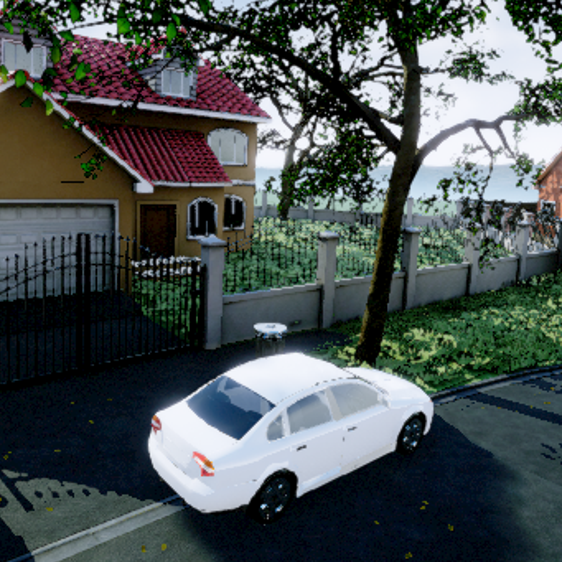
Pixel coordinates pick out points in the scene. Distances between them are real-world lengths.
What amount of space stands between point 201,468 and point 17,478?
273 centimetres

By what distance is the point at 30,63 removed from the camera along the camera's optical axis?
687 inches

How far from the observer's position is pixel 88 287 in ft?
32.7

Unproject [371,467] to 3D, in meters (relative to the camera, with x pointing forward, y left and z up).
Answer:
(7.98, -1.28, -2.66)

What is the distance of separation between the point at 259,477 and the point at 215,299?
19.6 feet

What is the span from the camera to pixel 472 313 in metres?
16.3

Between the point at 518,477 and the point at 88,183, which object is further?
the point at 88,183

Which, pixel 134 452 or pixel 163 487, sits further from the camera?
pixel 134 452

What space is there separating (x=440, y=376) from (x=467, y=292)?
8685mm

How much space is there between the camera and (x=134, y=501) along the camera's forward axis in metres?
6.82

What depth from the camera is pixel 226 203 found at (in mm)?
24022

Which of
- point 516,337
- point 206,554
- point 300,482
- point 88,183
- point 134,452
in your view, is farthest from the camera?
point 516,337

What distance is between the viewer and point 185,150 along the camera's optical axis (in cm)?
2087

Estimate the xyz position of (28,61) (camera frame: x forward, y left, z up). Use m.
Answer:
(17.39, 8.82, 7.67)

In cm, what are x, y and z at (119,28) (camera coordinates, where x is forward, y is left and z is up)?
(405, 132, 205)

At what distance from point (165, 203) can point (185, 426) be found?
46.5 feet

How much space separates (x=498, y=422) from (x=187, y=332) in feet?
23.2

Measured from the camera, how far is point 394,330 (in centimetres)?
1436

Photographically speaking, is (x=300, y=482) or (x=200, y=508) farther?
(x=300, y=482)

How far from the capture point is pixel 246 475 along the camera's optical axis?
622 centimetres

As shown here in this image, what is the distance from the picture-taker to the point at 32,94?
1233 cm

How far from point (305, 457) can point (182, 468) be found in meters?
1.53

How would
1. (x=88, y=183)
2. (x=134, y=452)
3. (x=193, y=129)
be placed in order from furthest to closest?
(x=193, y=129) → (x=88, y=183) → (x=134, y=452)
